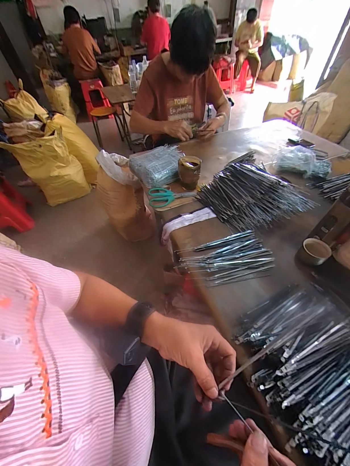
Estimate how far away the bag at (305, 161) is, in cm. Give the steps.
Endpoints: (274, 157), (331, 170)
True size ≈ 24.4 cm
Size in the image = √((331 − 274)² + (170 − 157)²) = 58 px
Focal length ≈ 180 px
Distance from the camera = focal length × true size / size in the image = 180 × 24.4 / 58 = 75.7 cm
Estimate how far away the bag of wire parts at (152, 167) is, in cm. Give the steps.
Endpoints: (130, 155), (183, 155)
True size ≈ 23.0 cm
Size in the image = 183 − 130 = 53 px
Distance from the camera = focal length × true size / size in the image = 180 × 23.0 / 53 = 78.1 cm
